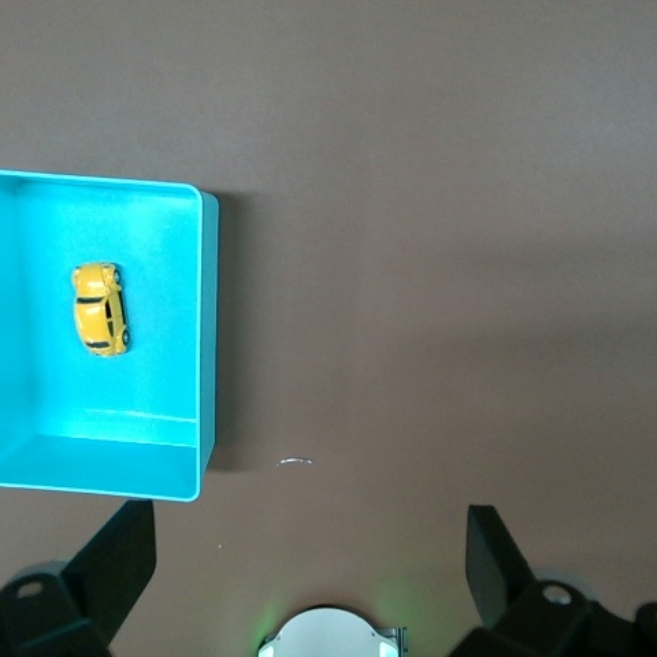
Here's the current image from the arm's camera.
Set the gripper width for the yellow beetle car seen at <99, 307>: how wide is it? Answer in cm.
The real width of the yellow beetle car seen at <99, 307> is roughly 5.0 centimeters.
